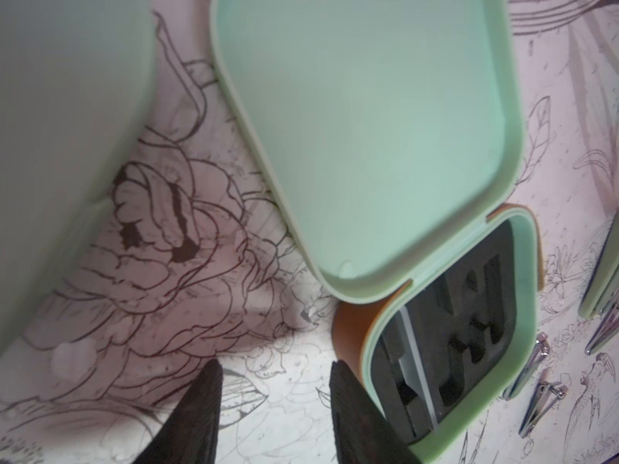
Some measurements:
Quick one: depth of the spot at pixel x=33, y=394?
66 mm

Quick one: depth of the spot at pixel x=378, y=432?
65 mm

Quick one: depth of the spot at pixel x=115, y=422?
80 mm

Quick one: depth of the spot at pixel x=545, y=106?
148 mm

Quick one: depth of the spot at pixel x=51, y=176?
57 mm

